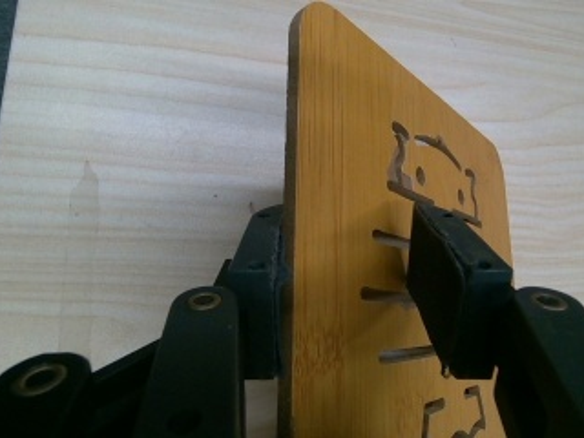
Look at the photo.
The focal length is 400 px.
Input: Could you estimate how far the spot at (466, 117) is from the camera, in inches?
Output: It's about 7.6 inches away.
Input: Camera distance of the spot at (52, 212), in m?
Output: About 0.144 meters from the camera.
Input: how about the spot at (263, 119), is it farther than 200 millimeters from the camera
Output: No.
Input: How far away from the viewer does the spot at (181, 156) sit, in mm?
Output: Its depth is about 158 millimeters.
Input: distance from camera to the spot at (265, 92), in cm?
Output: Close to 17.2 centimeters.
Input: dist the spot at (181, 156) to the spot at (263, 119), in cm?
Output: About 3.7 centimeters.
